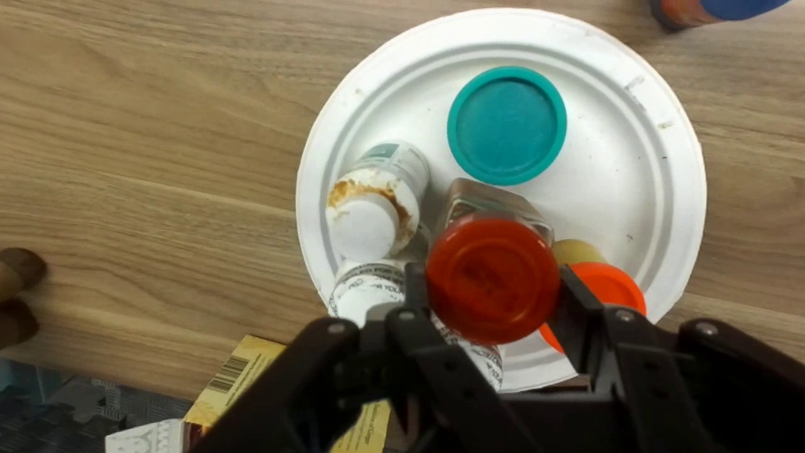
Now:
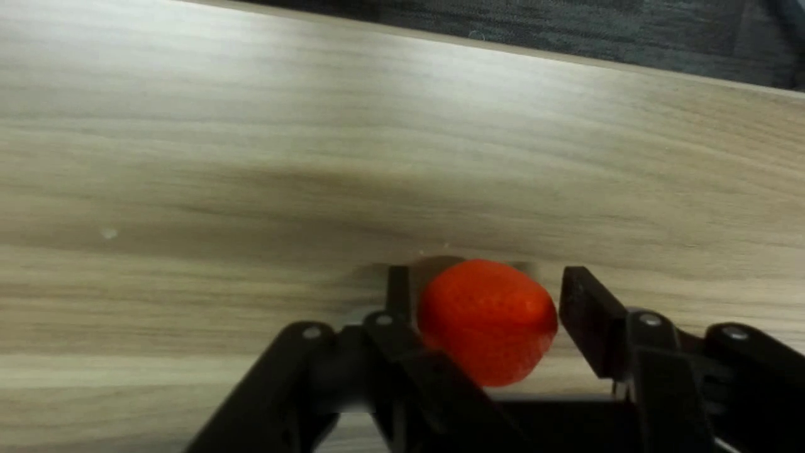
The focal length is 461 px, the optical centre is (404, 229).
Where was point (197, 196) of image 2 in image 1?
out of view
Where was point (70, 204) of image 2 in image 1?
out of view
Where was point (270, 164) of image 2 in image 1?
out of view
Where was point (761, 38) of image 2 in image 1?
out of view
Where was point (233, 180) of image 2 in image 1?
out of view
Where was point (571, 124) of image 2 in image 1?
out of view
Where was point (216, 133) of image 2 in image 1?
out of view
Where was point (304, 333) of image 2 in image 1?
on the gripper
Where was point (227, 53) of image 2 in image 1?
out of view
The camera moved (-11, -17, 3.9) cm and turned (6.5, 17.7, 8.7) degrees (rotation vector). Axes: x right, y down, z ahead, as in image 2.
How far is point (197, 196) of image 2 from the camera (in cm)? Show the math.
Same point in image 1: out of view, so can't triangulate
Estimated depth ≈ 15.2 cm
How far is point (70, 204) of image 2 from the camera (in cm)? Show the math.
Same point in image 1: out of view, so can't triangulate
Estimated depth ≈ 14.4 cm
